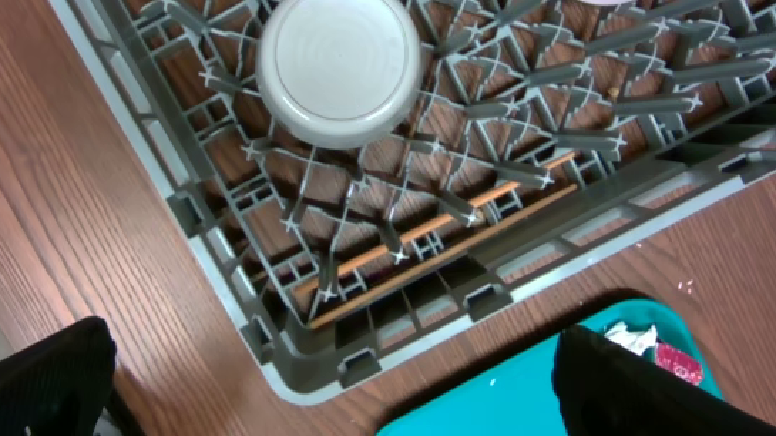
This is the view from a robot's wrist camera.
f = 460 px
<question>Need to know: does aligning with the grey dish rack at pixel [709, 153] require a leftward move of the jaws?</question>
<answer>Nope</answer>
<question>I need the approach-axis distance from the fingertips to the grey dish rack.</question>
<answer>23.3 centimeters</answer>
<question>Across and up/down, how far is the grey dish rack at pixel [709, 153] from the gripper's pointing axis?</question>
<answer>26.7 centimeters to the right, 5.4 centimeters down</answer>
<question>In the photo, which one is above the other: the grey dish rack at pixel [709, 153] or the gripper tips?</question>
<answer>The grey dish rack at pixel [709, 153]</answer>
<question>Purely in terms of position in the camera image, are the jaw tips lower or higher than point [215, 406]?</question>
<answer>Higher</answer>
